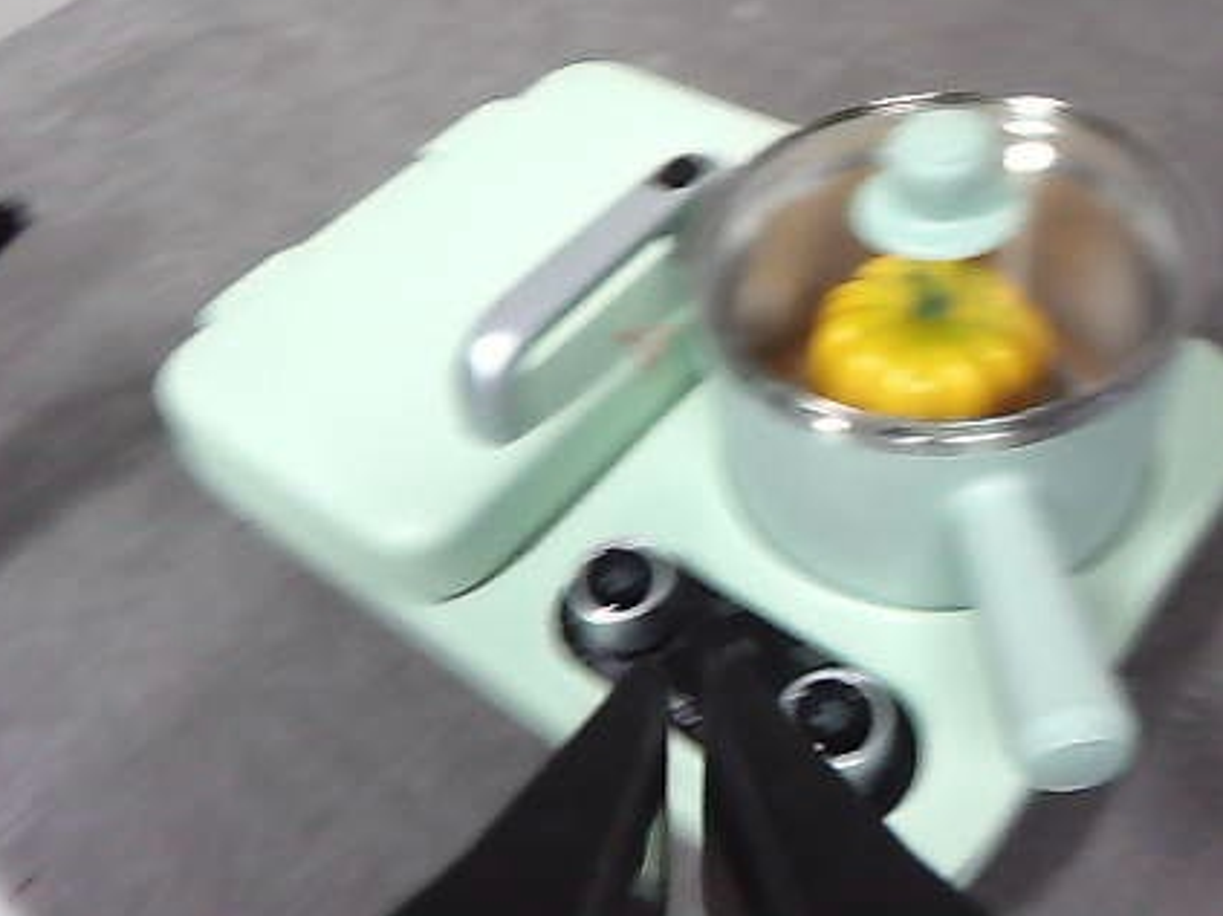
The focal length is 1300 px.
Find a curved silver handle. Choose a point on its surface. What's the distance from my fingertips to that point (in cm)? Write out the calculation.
Where the fingertips would meet: pixel (690, 702), depth ~ 12.3 cm
Curved silver handle: pixel (646, 212), depth ~ 47.3 cm
Forward = object depth - fingertip depth = 47.3 - 12.3 = 35.0 cm
Right of the fingertips ~ -1.3 cm
Down from the fingertips ~ -9.4 cm
Straight-line distance = sqrt(forward**2 + right**2 + down**2) = sqrt(35.0**2 + (-1.3)**2 + (-9.4)**2) = 36.3 cm
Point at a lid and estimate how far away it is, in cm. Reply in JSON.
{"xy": [1007, 284], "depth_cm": 44.8}
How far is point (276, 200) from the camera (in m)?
0.714
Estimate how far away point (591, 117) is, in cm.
57.6
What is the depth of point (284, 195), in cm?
71.8
